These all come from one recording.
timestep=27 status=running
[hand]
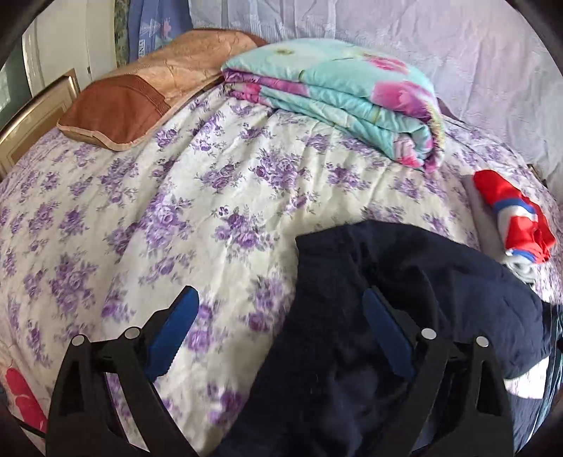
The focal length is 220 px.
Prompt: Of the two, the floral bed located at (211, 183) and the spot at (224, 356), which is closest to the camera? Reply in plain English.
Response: Weighing the floral bed located at (211, 183) against the spot at (224, 356) for camera distance, the nearer is the spot at (224, 356).

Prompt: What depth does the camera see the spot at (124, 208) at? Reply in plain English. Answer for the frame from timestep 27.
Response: Relative to the camera, the spot at (124, 208) sits at a depth of 20.4 cm.

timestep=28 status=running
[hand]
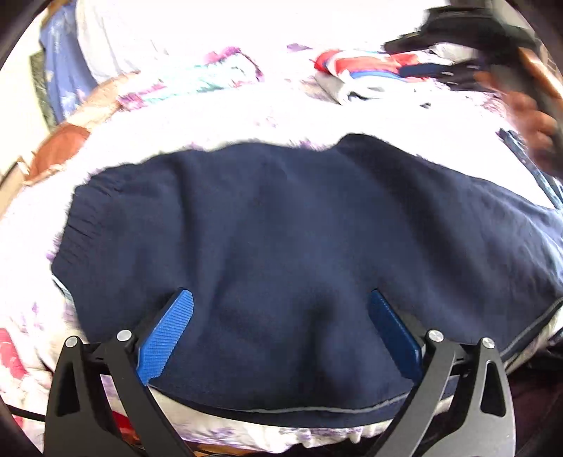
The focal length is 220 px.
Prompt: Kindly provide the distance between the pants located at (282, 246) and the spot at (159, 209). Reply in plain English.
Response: Straight-line distance, the pants located at (282, 246) to the spot at (159, 209): 8.9 cm.

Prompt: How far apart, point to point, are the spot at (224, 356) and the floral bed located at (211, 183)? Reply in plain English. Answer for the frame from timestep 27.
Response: The actual distance between the spot at (224, 356) and the floral bed located at (211, 183) is close to 18.2 cm.

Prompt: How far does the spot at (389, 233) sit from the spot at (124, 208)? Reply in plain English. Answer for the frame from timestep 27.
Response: As the crow flies, the spot at (124, 208) to the spot at (389, 233) is 29.6 cm.

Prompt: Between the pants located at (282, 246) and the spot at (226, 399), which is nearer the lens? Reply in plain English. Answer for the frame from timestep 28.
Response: When the spot at (226, 399) and the pants located at (282, 246) are compared by distance to the camera, the closer is the spot at (226, 399).

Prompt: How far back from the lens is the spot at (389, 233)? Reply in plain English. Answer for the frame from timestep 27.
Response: The spot at (389, 233) appears at a camera distance of 20.3 cm.

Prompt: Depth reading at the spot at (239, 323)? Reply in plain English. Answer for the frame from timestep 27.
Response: The depth of the spot at (239, 323) is 16.4 cm.

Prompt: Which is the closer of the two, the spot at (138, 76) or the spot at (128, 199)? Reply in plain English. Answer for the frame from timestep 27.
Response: Between the spot at (128, 199) and the spot at (138, 76), the nearer to the camera turns out to be the spot at (128, 199).

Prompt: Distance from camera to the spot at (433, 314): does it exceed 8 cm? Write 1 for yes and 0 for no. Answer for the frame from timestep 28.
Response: 1

